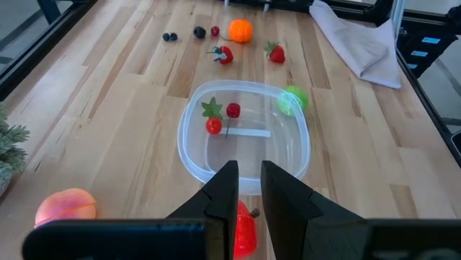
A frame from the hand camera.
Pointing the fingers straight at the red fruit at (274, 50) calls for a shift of 7.4 cm right and 5.1 cm up.
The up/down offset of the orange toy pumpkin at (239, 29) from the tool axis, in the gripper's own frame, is 9.1 cm up.
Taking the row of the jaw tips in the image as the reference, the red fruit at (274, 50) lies above it.
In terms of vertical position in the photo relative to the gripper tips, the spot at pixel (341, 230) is further down.
